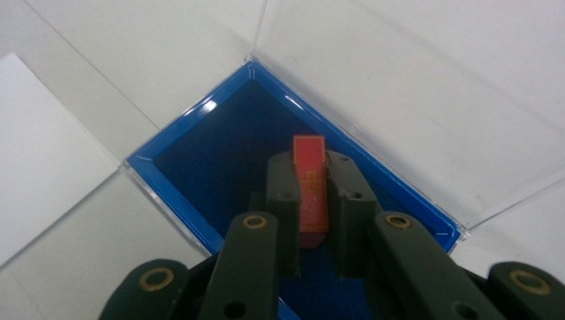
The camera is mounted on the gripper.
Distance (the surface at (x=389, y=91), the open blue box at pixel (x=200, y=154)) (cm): 11.5
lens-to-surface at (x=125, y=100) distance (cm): 16.4
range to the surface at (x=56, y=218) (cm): 13.8
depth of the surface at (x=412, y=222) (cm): 7.1
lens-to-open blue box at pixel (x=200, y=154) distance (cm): 13.6
